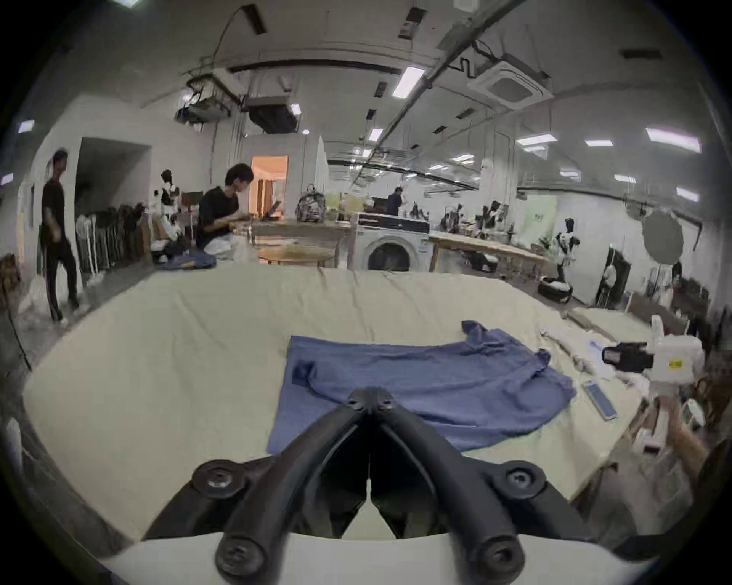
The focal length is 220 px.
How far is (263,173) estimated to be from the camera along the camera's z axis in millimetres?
5513

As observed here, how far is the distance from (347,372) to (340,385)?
1.52 inches

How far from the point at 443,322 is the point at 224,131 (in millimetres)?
7021

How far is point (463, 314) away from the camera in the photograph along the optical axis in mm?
734

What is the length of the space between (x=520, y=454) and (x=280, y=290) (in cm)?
81.4

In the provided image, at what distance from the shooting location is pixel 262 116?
375.4cm

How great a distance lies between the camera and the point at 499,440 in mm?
271

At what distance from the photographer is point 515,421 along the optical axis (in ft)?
0.988

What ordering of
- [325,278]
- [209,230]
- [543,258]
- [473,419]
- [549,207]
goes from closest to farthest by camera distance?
[473,419]
[325,278]
[209,230]
[543,258]
[549,207]

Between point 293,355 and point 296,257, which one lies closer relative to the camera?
point 293,355

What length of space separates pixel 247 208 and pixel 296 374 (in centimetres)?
681.0

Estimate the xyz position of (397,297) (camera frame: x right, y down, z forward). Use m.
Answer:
(0.119, 0.016, 0.817)

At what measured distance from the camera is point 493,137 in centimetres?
500.0

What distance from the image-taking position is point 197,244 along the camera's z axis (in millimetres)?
1463

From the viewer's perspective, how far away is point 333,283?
0.877 meters

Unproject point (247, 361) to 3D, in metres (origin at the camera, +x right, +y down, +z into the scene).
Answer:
(-0.245, 0.142, 0.392)

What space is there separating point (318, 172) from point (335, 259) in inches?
222.39

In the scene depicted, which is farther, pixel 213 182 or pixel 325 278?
pixel 213 182

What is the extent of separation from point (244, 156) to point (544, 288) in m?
8.273

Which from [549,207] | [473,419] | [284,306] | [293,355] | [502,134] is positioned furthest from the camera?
[502,134]

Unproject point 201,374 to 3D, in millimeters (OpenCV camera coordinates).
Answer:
(-322, 159, 324)

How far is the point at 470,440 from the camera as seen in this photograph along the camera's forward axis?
27.7 cm

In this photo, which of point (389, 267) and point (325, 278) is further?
point (389, 267)
